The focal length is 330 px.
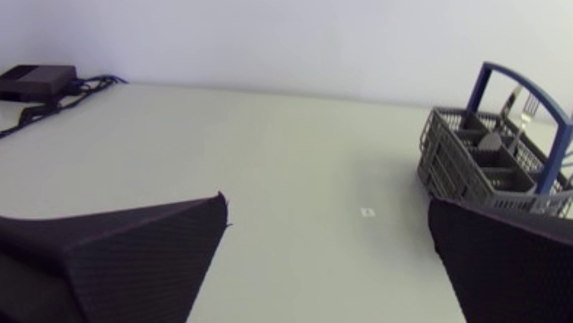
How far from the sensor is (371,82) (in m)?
0.743

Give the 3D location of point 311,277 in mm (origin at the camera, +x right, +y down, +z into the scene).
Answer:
(26, 131, 357)

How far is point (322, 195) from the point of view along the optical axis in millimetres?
474

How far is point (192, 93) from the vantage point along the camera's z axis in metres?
0.729

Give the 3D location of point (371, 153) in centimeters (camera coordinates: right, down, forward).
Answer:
(15.1, -1.3, 57.6)

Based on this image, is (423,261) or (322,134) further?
(322,134)

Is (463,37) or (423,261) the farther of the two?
(463,37)

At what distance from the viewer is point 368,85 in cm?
74.7

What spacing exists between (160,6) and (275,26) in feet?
0.903

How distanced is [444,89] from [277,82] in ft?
1.368

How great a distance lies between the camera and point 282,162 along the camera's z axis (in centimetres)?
53.9

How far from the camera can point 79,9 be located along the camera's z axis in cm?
65.3

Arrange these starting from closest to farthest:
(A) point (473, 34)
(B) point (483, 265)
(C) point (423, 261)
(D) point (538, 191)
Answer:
(B) point (483, 265) < (D) point (538, 191) < (C) point (423, 261) < (A) point (473, 34)

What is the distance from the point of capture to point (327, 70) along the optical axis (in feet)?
2.397

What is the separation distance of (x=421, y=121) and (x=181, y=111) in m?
0.526

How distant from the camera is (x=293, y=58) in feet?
2.361

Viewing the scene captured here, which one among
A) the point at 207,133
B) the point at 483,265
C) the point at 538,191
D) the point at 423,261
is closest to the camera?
the point at 483,265

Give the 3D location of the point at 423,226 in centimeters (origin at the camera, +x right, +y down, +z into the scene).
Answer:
(18.8, 9.5, 42.7)

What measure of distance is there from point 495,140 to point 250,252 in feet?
1.189

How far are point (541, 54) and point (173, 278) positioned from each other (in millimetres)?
977

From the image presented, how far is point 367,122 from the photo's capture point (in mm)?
673

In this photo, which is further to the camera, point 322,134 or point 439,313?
point 322,134

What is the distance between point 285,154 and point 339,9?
1.144ft
